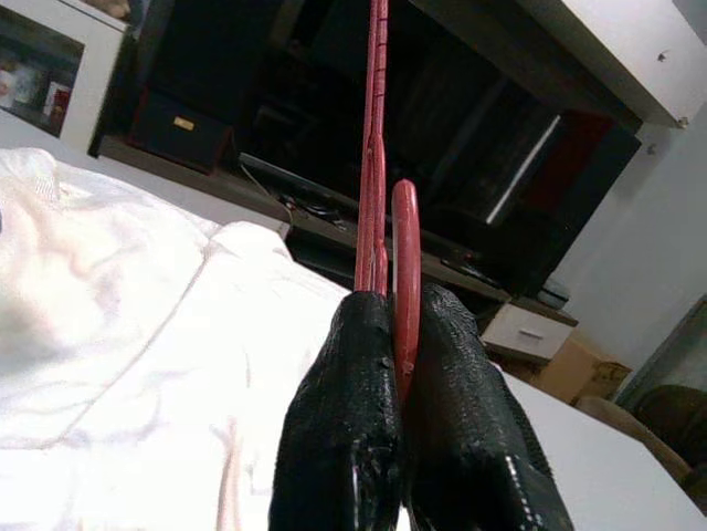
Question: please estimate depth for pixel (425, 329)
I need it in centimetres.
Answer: Looks like 7.5 cm.

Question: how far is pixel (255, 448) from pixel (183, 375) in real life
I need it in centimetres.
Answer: Straight line: 6.2 cm.

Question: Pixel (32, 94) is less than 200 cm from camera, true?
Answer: Yes

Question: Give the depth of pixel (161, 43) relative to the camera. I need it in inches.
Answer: That's 42.9 in.

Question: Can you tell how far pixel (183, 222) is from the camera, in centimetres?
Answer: Approximately 47.7 cm.

